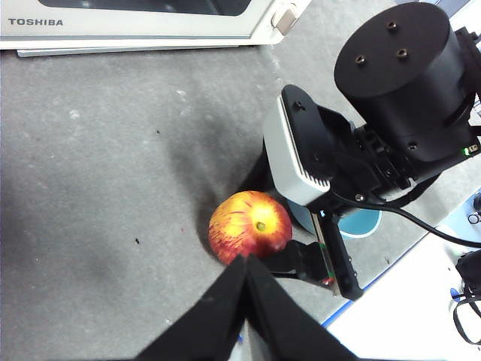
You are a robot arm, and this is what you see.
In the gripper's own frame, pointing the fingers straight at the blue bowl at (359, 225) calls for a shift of 12.8 cm right and 11.3 cm down.
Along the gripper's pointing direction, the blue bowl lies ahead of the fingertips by 24.2 cm.
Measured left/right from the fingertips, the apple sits 0.2 cm right.
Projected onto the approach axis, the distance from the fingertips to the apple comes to 15.1 cm.
